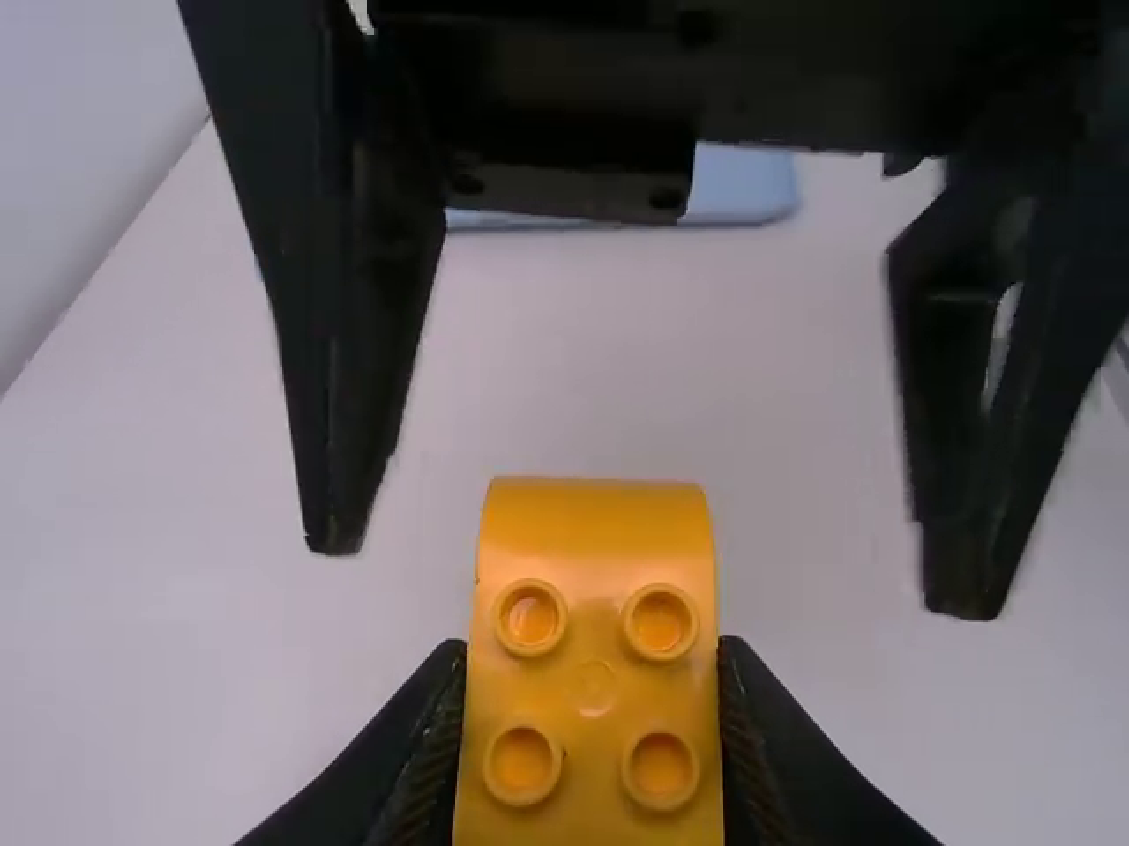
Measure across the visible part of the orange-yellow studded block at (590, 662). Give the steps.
Actual span: about 3.0 cm
Edge pixels: (470, 662), (715, 662)
Span in the image = 715 - 470 = 245 px
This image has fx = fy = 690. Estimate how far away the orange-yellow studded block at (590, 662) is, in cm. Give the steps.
Depth = focal length * actual span / span in the image = 690 * 3.0 / 245 = 8.4 cm
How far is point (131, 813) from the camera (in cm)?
28.3
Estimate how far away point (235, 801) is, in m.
0.28
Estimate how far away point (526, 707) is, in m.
0.08
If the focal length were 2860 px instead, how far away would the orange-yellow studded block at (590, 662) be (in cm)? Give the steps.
Depth = focal length * actual span / span in the image = 2860 * 3.0 / 245 = 35.0 cm
